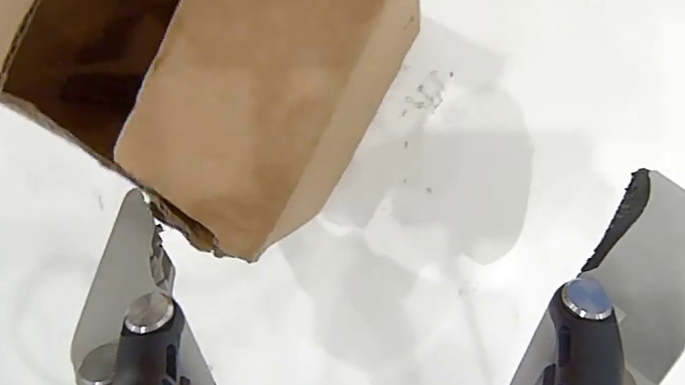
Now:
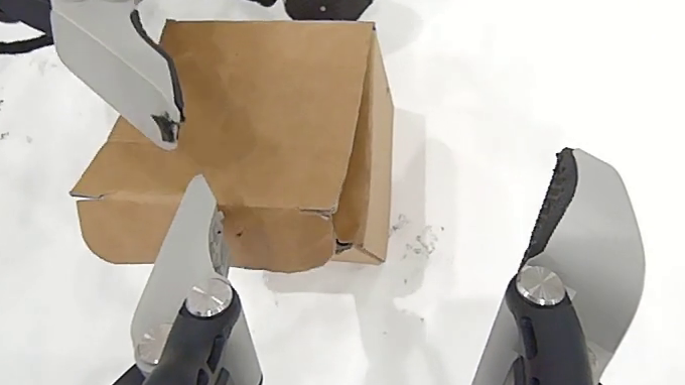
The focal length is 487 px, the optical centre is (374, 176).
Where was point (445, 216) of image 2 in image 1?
[455, 58]
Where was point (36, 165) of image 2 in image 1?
out of view
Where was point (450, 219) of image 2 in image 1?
[462, 62]
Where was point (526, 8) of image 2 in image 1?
out of view
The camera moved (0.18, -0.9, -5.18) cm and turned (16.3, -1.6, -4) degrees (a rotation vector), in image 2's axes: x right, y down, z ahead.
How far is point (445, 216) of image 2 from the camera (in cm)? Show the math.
Same point in image 1: (455, 58)
Lens distortion: small
Corrected for the turn = (455, 58) rotated by (-16.3, 1.6, 4) degrees = (470, 205)
Disparity in x = 470 - 445 = 25 px
Pixels from centre = 470 - 374 = 96 px
Depth = (focal length * move right - pixels from centre * move ahead) / disparity = (487 * 0.18 - 96 * (-5.18)) / 25 = (87.66 - (-497.28)) / 25 = 584.94 / 25 = 23.4 cm
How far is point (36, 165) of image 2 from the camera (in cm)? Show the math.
Same point in image 1: out of view, so can't triangulate
Depth by eye ≈ 27.4 cm
